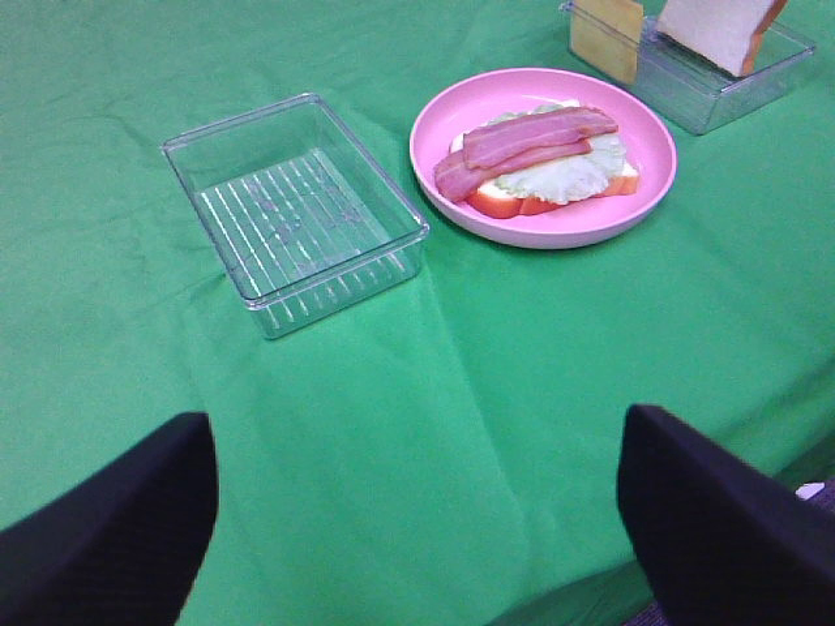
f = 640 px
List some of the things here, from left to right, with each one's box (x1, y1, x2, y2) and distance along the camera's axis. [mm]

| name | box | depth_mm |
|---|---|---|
| clear plastic tray | [162, 94, 429, 339] | 508 |
| pink plate | [410, 68, 677, 249] | 578 |
| bacon slice | [433, 140, 591, 202] | 508 |
| bacon slice | [463, 106, 618, 168] | 514 |
| bread slice | [466, 163, 639, 219] | 497 |
| lettuce leaf | [494, 133, 626, 205] | 498 |
| clear plastic tray | [560, 1, 814, 134] | 570 |

